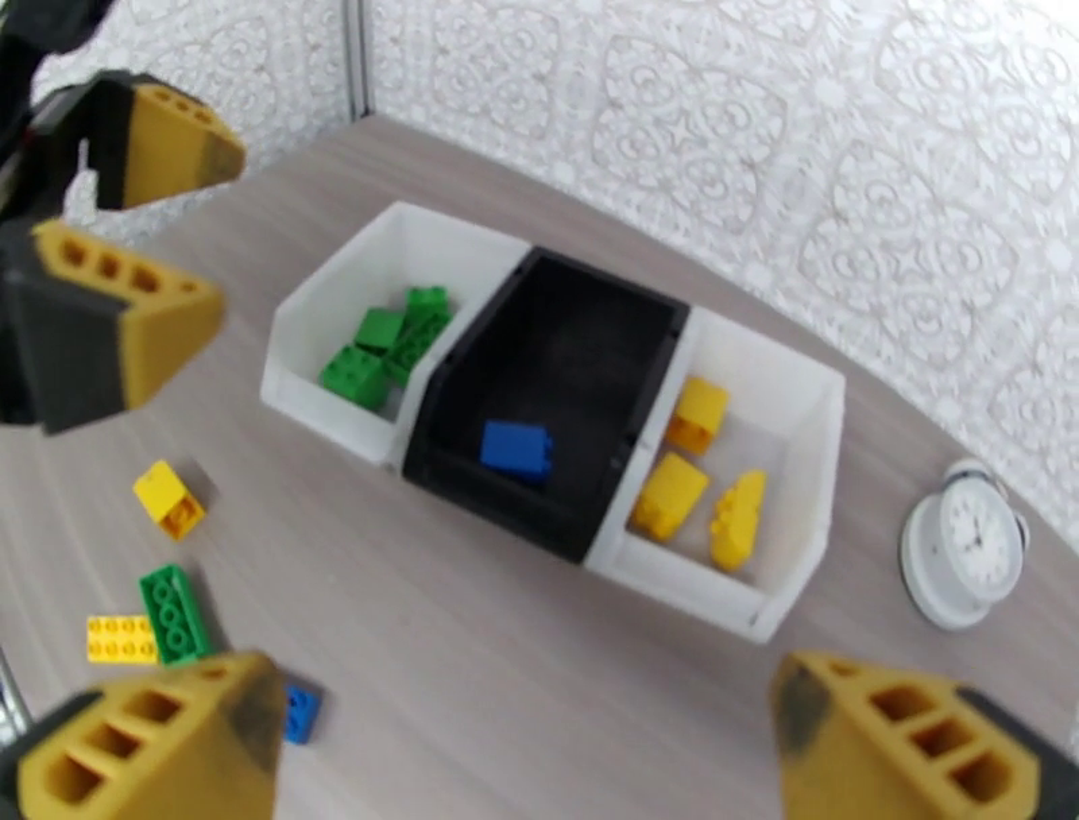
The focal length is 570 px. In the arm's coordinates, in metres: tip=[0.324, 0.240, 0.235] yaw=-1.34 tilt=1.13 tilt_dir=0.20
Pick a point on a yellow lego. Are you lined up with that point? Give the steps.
Yellow lego: pixel (162, 494)
Going straight down, the gripper lands at: (516, 755)
Offset right in the picture ≈ -0.234 m
Offset up in the picture ≈ 0.131 m
Picture right, in the arm's axes = (cos(yaw), sin(yaw)) = (cos(-1.34), sin(-1.34)) = (0.229, -0.973)
Picture up, in the arm's axes = (-sin(yaw), cos(yaw)) = (0.973, 0.229)
Move = offset right × picture right + offset up × picture up = -0.234 × (0.229, -0.973) + 0.131 × (0.973, 0.229) = (0.074, 0.258) m
Goal = tip + move = (0.324, 0.240) + (0.074, 0.258) = (0.398, 0.498) m
Length of the move = √(0.074² + 0.258²) = 0.268 m
Lined up (within 0.02 m)? 0.268 ≥ 0.02, so no
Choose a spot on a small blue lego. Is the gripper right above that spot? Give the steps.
Small blue lego: pixel (514, 448)
Going straight down, the gripper lands at: (516, 755)
Offset right in the picture ≈ -0.002 m
Offset up in the picture ≈ 0.179 m
Picture right, in the arm's axes = (cos(yaw), sin(yaw)) = (cos(-1.34), sin(-1.34)) = (0.229, -0.973)
Picture up, in the arm's axes = (-sin(yaw), cos(yaw)) = (0.973, 0.229)
Move = offset right × picture right + offset up × picture up = -0.002 × (0.229, -0.973) + 0.179 × (0.973, 0.229) = (0.174, 0.043) m
Goal = tip + move = (0.324, 0.240) + (0.174, 0.043) = (0.498, 0.283) m
Length of the move = √(0.174² + 0.043²) = 0.179 m
Lined up (within 0.02 m)? 0.179 ≥ 0.02, so no
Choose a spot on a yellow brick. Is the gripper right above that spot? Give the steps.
Yellow brick: pixel (113, 638)
Going straight down, the gripper lands at: (516, 755)
Offset right in the picture ≈ -0.267 m
Offset up in the picture ≈ 0.031 m
Picture right, in the arm's axes = (cos(yaw), sin(yaw)) = (cos(-1.34), sin(-1.34)) = (0.229, -0.973)
Picture up, in the arm's axes = (-sin(yaw), cos(yaw)) = (0.973, 0.229)
Move = offset right × picture right + offset up × picture up = -0.267 × (0.229, -0.973) + 0.031 × (0.973, 0.229) = (-0.031, 0.267) m
Goal = tip + move = (0.324, 0.240) + (-0.031, 0.267) = (0.293, 0.507) m
Length of the move = √((-0.031)² + 0.267²) = 0.269 m
Lined up (within 0.02 m)? 0.269 ≥ 0.02, so no
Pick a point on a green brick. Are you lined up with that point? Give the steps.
Green brick: pixel (170, 602)
Going straight down, the gripper lands at: (516, 755)
Offset right in the picture ≈ -0.215 m
Offset up in the picture ≈ 0.064 m
Picture right, in the arm's axes = (cos(yaw), sin(yaw)) = (cos(-1.34), sin(-1.34)) = (0.229, -0.973)
Picture up, in the arm's axes = (-sin(yaw), cos(yaw)) = (0.973, 0.229)
Move = offset right × picture right + offset up × picture up = -0.215 × (0.229, -0.973) + 0.064 × (0.973, 0.229) = (0.013, 0.224) m
Goal = tip + move = (0.324, 0.240) + (0.013, 0.224) = (0.337, 0.464) m
Length of the move = √(0.013² + 0.224²) = 0.224 m
Lined up (within 0.02 m)? 0.224 ≥ 0.02, so no
